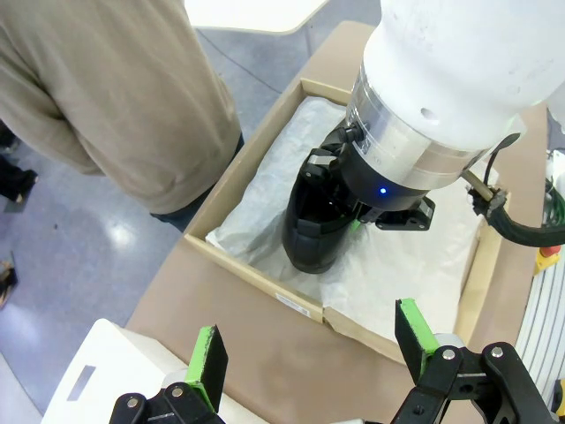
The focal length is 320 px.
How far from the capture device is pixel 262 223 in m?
0.46

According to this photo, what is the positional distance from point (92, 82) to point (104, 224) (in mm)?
1610

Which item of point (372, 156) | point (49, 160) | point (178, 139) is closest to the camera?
point (372, 156)

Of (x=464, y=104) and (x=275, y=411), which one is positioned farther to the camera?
(x=275, y=411)

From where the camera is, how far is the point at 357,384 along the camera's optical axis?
0.42 meters

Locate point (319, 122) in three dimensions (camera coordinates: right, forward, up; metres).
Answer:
(0.059, 0.499, 0.152)

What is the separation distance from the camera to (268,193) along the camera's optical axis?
46.6 cm

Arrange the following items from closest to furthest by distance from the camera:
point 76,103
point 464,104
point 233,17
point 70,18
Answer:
1. point 464,104
2. point 70,18
3. point 76,103
4. point 233,17

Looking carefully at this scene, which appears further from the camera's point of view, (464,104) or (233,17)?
(233,17)

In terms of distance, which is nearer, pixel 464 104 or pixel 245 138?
pixel 464 104

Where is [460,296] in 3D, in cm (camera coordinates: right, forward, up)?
(28.5, 45.1, -12.7)

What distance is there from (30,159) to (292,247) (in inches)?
118.32

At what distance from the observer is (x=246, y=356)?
1.510 ft

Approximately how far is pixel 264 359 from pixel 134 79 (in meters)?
0.50

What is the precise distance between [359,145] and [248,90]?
1.92 meters

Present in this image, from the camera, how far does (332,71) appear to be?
68.7cm

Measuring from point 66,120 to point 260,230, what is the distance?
0.40m

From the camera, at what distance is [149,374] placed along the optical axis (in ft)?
1.08

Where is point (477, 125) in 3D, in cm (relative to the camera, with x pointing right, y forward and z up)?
(8.9, 12.4, 4.2)

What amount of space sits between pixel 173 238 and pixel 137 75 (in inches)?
50.88

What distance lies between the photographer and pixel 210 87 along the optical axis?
639 millimetres

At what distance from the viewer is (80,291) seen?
5.362 feet

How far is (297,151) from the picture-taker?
1.618ft
